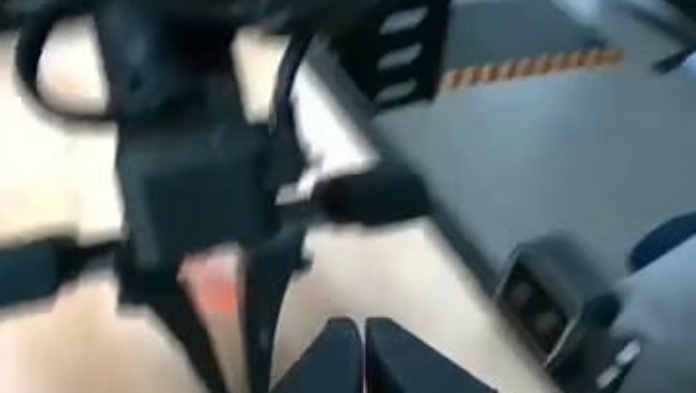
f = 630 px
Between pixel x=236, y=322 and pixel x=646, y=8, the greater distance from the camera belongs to pixel x=646, y=8.
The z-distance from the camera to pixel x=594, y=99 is 77.7 inches.
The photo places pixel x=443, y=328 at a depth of 12.5 inches.
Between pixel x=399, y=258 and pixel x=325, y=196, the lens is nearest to pixel x=325, y=196.
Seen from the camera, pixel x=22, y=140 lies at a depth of 16.3 inches.
